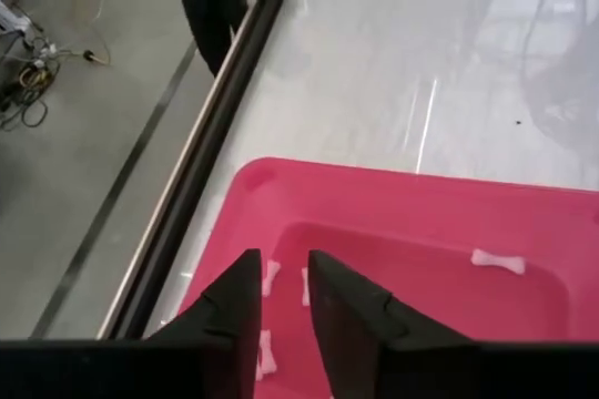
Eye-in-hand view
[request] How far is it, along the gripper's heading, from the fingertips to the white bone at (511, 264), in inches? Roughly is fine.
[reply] Something like 3 in.
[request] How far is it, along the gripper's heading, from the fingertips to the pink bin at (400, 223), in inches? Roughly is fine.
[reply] Something like 4 in.
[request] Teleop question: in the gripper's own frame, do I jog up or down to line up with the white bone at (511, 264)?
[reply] Move the gripper down.
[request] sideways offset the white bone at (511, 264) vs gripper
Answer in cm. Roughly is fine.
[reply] Close to 13 cm right.
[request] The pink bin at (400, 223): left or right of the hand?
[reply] Pretty sure it's right.
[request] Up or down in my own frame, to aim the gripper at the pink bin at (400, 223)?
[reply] Move down.
